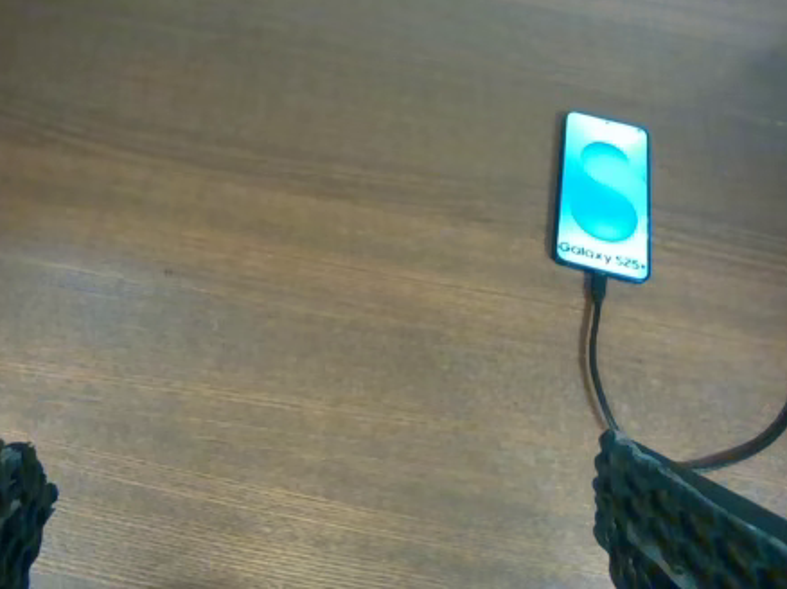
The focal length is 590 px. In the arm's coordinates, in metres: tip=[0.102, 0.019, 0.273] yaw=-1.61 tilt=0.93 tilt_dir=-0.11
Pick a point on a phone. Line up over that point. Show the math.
Phone: at (602, 241)
Spot straight below the gripper: (274, 539)
Gap right in the image ≈ 0.247 m
Gap up in the image ≈ 0.217 m
Image right, in the arm's axes = (cos(yaw), sin(yaw)) = (cos(-1.61), sin(-1.61)) = (-0.039, -0.999)
Image up, in the arm's axes = (-sin(yaw), cos(yaw)) = (0.999, -0.039)
Move = gap right · image right + gap up · image up = 0.247 · (-0.039, -0.999) + 0.217 · (0.999, -0.039) = (0.207, -0.255) m
Goal = tip + move = (0.102, 0.019) + (0.207, -0.255) = (0.309, -0.236) m
Length of the move = √(0.207² + (-0.255)²) = 0.328 m
Lined up before moving (within 0.02 m)? 0.328 ≥ 0.02, so no
